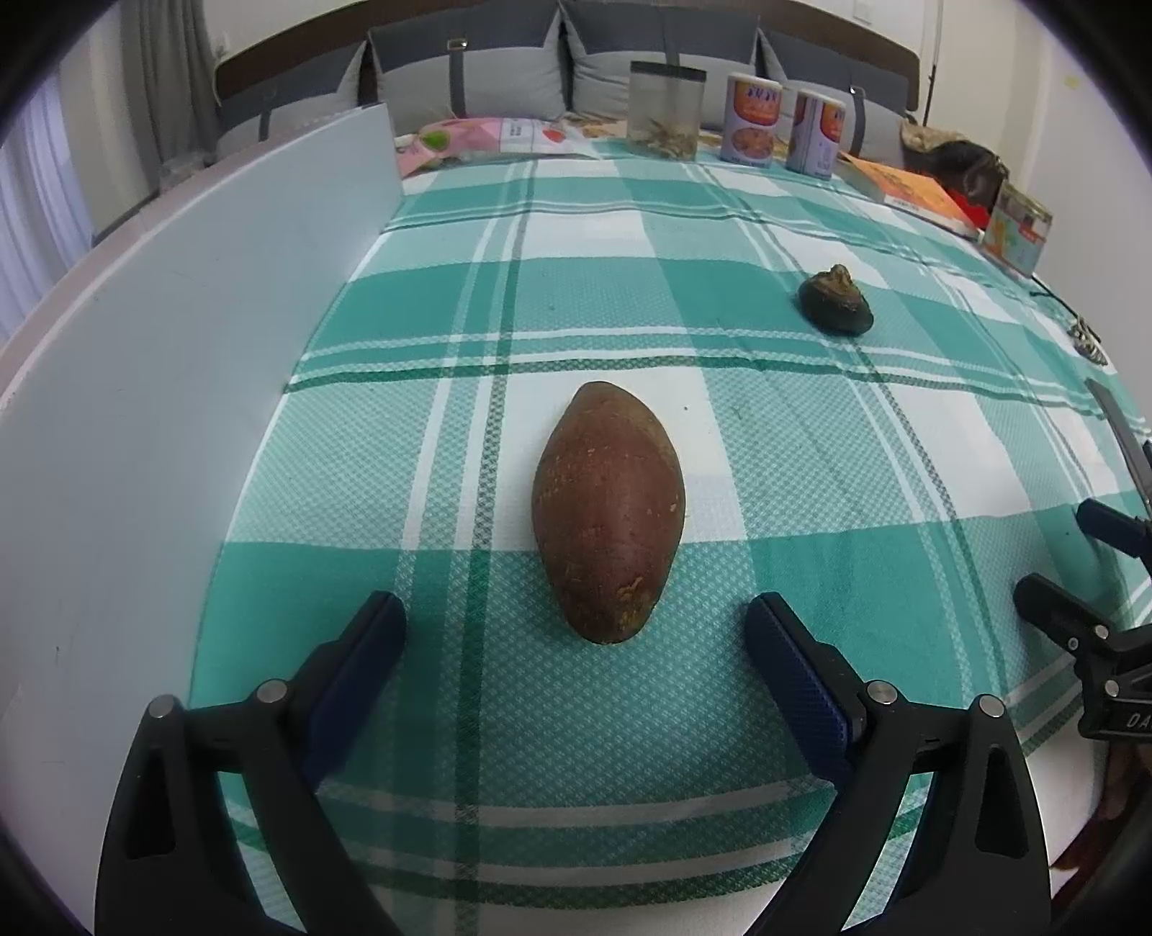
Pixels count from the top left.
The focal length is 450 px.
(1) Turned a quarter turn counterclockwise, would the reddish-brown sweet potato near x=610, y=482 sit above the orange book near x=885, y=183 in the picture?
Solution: no
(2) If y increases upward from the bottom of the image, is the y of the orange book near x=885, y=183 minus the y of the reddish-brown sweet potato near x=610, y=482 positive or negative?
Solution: positive
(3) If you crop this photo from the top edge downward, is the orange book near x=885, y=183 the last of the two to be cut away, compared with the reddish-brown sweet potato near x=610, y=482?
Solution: no
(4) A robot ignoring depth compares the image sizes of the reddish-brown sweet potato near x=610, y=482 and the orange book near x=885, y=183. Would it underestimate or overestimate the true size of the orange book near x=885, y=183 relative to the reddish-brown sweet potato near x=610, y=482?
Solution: underestimate
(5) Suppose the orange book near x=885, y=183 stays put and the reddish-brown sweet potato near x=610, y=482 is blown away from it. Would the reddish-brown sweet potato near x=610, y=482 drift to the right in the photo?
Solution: no
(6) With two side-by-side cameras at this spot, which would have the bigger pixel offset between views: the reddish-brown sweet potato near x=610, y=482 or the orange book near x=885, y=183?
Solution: the reddish-brown sweet potato
